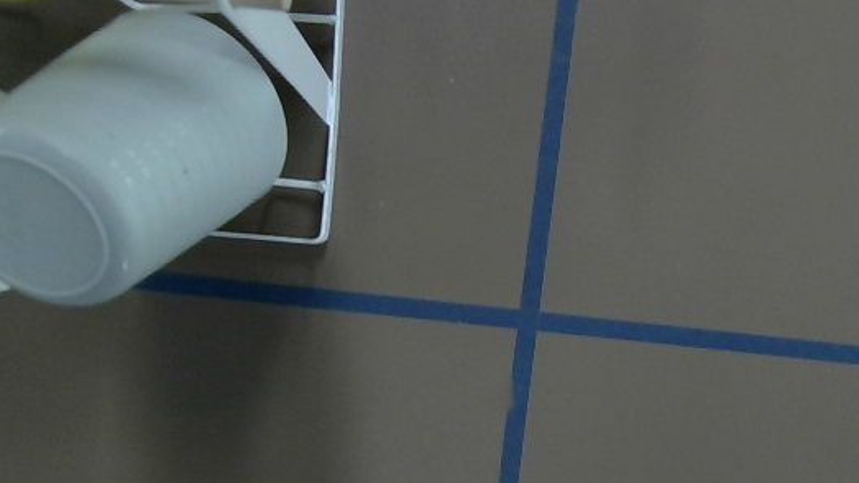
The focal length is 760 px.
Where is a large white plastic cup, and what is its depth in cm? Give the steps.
Position in the image: (145, 137)
Edge pixels: (53, 63), (182, 250)
Span in the image = √((182 - 53)² + (250 - 63)²) = 227 px
Actual span ≈ 6.3 cm
Distance = focal length × actual span / span in the image = 760 × 6.3 / 227 = 21.1 cm
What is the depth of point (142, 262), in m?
0.21
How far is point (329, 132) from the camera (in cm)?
36.1
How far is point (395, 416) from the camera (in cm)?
36.9
